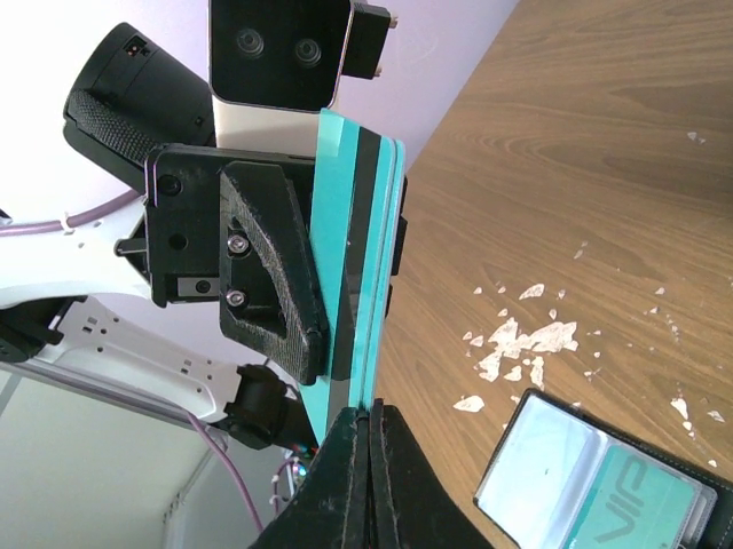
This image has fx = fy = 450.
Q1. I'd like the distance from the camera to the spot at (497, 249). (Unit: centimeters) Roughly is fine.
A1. 48 cm

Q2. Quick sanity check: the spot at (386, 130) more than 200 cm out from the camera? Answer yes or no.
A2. no

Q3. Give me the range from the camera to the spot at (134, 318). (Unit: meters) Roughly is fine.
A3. 0.79 m

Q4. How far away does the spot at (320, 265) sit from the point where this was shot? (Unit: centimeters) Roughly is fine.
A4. 12 cm

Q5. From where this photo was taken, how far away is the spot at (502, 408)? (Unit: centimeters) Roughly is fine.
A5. 38 cm

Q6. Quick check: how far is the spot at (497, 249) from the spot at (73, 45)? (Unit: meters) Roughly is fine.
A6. 0.64 m

